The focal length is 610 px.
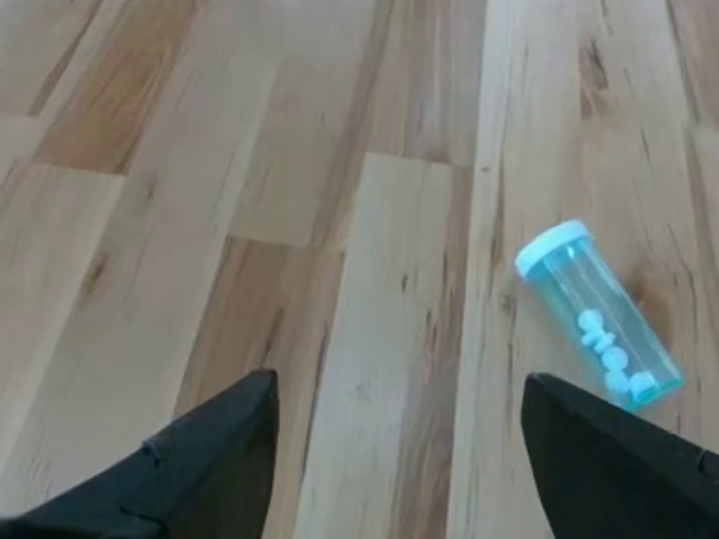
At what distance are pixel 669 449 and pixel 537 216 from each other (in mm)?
167

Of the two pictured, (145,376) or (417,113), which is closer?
(145,376)

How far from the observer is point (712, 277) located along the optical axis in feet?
0.74

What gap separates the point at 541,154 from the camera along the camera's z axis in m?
0.25

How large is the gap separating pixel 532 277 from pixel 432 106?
0.301 feet

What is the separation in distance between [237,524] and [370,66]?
0.749 feet

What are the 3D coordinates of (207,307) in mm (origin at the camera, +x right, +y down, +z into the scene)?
(-52, 13, 207)

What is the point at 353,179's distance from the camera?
23.8 centimetres

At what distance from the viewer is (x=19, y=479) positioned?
17.5cm

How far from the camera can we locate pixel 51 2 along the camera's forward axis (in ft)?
0.91

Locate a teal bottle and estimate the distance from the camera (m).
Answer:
(599, 314), 0.201 m

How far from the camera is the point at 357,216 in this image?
22.9cm

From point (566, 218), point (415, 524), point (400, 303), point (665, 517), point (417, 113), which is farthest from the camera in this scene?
point (417, 113)

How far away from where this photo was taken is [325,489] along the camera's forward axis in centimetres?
17.9

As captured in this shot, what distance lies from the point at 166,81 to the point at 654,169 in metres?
0.20

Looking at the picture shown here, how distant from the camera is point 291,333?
204 mm

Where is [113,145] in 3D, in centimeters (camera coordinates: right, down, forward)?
(-9.6, -4.8, 23.9)
